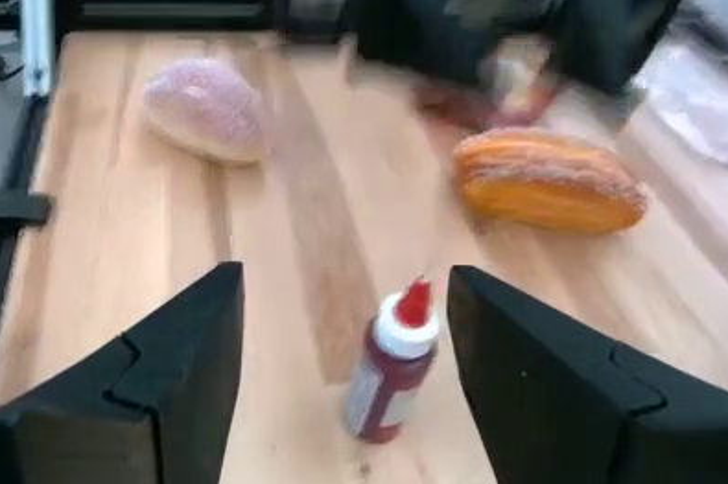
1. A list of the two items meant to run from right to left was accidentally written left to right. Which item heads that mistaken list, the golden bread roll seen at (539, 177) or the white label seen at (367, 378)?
The white label.
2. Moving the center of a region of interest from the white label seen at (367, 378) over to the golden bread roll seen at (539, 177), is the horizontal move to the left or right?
Right.
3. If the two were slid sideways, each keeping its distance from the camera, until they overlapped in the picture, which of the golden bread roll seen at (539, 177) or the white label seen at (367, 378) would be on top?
The white label.
